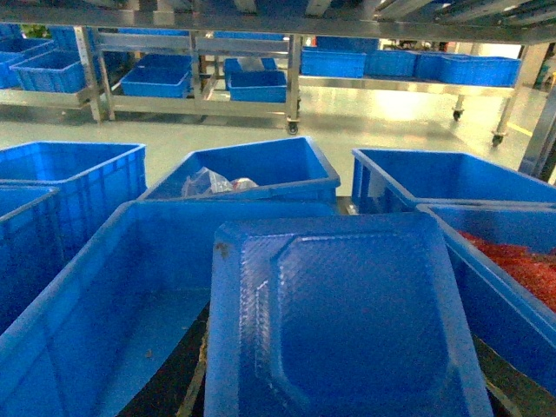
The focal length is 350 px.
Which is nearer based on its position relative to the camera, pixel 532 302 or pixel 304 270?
pixel 304 270

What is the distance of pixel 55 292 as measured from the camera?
299 millimetres

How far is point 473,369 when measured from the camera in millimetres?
61

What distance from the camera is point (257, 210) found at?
55.8 centimetres

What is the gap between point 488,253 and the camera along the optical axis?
52.7 cm

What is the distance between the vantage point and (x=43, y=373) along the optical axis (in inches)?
10.85

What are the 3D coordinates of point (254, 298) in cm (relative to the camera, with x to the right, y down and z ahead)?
(-0.6, 1.5, 6.3)

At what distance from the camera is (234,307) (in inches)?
2.48

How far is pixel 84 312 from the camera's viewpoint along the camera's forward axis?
0.350 metres

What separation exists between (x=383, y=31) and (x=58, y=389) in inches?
34.25

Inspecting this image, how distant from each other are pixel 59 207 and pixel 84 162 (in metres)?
0.444

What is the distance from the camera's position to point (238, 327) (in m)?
0.062

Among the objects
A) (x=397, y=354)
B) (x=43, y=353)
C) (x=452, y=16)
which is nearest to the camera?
(x=397, y=354)

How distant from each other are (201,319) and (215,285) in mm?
10

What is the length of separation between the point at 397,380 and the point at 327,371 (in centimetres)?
1.2

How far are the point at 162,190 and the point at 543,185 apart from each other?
0.789 meters

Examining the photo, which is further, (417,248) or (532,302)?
(532,302)

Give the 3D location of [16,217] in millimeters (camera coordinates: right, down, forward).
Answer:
(-367, 1, 476)

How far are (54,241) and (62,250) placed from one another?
0.029 metres

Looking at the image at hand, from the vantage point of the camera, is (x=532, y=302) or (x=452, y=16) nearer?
(x=532, y=302)

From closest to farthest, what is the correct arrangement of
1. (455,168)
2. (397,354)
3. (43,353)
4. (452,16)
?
(397,354) → (43,353) → (452,16) → (455,168)

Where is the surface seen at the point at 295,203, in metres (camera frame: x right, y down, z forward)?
(0.016, -0.021, 0.563)

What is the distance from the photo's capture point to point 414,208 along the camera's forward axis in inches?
22.76
